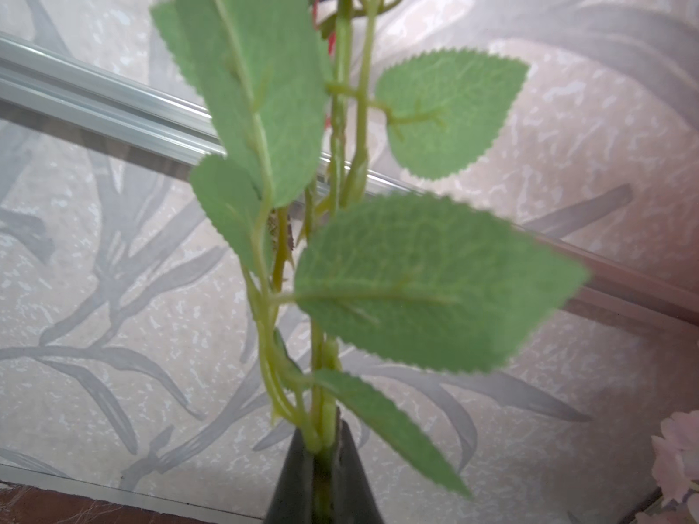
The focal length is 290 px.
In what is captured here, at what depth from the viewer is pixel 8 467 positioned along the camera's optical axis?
28.2 centimetres

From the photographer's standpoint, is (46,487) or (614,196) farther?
(46,487)

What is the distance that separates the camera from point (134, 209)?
21.7 cm

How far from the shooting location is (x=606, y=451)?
0.36 meters

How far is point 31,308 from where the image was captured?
0.24 m

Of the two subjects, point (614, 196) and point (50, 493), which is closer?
point (614, 196)

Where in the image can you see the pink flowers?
[698,450]

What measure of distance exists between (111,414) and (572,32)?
19.51 inches

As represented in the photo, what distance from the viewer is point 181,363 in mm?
275

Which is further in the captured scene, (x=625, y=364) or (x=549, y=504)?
(x=549, y=504)

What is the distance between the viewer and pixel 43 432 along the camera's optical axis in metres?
0.29

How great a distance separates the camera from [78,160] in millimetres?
199

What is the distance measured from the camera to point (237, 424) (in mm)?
309

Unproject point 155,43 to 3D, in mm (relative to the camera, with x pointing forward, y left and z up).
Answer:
(180, 126, 132)

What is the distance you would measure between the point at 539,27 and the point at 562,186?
102 millimetres

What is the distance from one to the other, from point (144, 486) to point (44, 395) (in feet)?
0.49

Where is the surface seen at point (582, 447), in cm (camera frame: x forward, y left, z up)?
(35.7, -25.7, -19.4)

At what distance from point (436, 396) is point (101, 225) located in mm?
344
